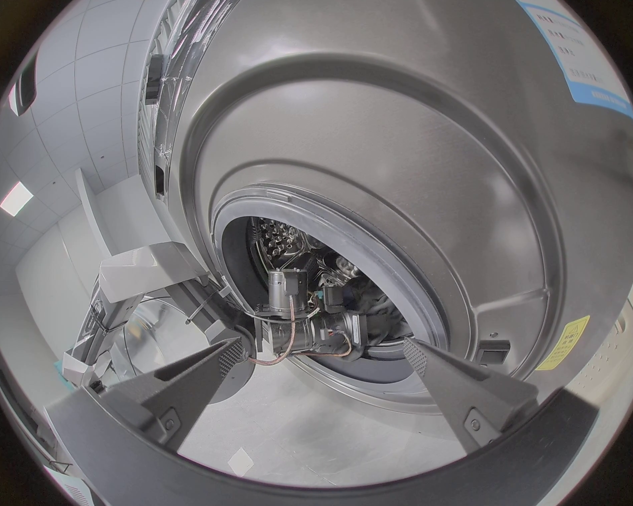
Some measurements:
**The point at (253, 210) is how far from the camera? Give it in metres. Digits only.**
0.123

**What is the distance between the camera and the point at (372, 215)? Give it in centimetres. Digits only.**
7.8

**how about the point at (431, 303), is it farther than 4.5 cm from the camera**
yes

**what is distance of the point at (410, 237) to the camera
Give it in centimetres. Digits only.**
7.3

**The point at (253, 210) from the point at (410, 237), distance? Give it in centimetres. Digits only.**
10.6

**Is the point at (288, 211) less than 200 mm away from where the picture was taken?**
yes

